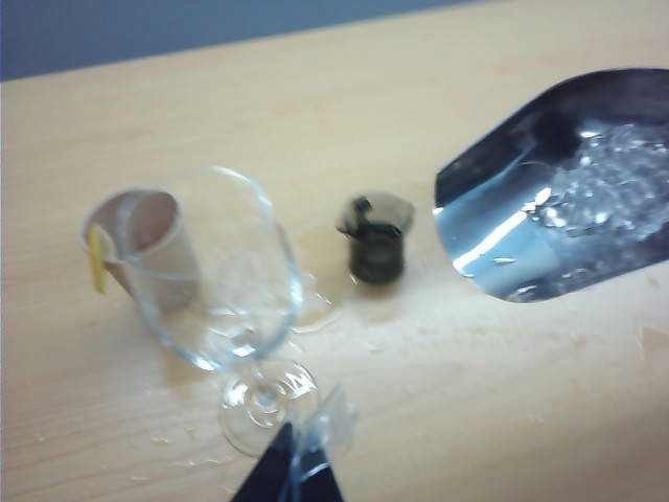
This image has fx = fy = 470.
viewer distance to the spot at pixel [49, 40] = 65.7 cm
the spot at pixel [594, 364] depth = 36.6 cm
deeper object, the spot at pixel [223, 362] vs the spot at pixel [537, 81] = The spot at pixel [537, 81]
more remote of the spot at pixel [223, 111] and the spot at pixel [433, 430] = The spot at pixel [223, 111]
the spot at pixel [61, 28] camera range = 65.1 cm
real distance the spot at pixel [49, 40] to the spot at pixel [61, 28] = 2.4 cm
straight-line distance the spot at pixel [223, 111] to the spot at pixel [537, 81] = 40.8 cm
